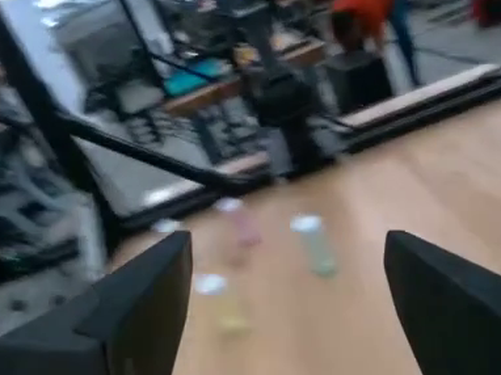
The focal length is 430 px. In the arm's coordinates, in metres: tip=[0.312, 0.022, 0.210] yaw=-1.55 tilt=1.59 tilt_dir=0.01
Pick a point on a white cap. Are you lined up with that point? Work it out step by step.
White cap: pixel (306, 224)
Spot straight below the gripper: below the picture
Gap right in the picture ~ -0.020 m
Gap up in the picture ~ 0.304 m
Picture right, in the arm's axes = (cos(yaw), sin(yaw)) = (cos(-1.55), sin(-1.55)) = (0.021, -1.000)
Picture up, in the arm's axes = (-sin(yaw), cos(yaw)) = (1.000, 0.021)
Move = gap right * picture right + gap up * picture up = -0.020 * (0.021, -1.000) + 0.304 * (1.000, 0.021) = (0.304, 0.026) m
Goal = tip + move = (0.312, 0.022) + (0.304, 0.026) = (0.616, 0.048) m
Length of the move = sqrt(0.304**2 + 0.026**2) = 0.305 m
Lined up (within 0.02 m)? 0.305 >= 0.02, so no
